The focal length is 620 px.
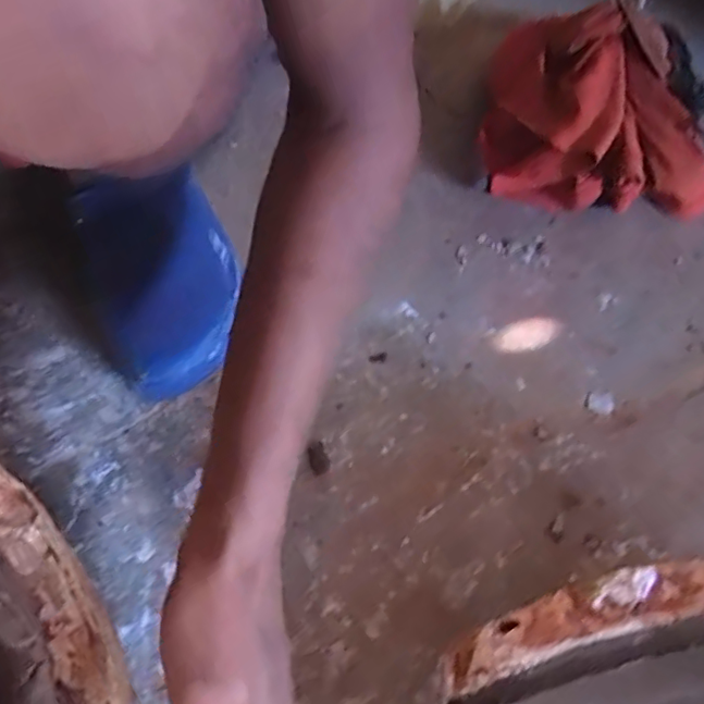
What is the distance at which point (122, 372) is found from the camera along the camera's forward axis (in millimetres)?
500

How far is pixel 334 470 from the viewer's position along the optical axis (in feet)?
1.53

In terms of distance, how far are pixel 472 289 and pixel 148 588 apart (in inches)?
13.35

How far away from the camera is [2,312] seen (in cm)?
53.0

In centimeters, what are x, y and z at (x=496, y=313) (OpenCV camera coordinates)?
(12.0, -3.1, 51.7)

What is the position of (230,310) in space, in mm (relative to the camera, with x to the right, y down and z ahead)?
(-95, -32, 482)

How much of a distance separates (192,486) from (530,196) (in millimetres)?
378

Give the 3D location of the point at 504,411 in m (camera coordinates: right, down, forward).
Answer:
(0.119, 0.047, 0.483)

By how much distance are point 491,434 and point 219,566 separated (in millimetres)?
276

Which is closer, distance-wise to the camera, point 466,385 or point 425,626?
point 425,626

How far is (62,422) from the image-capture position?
1.601ft

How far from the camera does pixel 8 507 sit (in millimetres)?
317

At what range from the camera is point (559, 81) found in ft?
1.64

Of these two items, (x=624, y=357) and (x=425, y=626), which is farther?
(x=624, y=357)

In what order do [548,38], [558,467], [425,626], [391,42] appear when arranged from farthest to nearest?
[548,38]
[558,467]
[425,626]
[391,42]

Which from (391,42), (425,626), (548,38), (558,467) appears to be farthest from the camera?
(548,38)

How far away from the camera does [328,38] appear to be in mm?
265

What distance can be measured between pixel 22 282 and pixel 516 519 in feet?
1.50

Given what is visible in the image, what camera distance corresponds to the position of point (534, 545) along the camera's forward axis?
1.429 ft

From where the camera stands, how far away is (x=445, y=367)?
49.3 cm

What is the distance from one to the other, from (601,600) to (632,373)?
9.69 inches

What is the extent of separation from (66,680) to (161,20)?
271 mm

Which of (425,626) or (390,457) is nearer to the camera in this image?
(425,626)
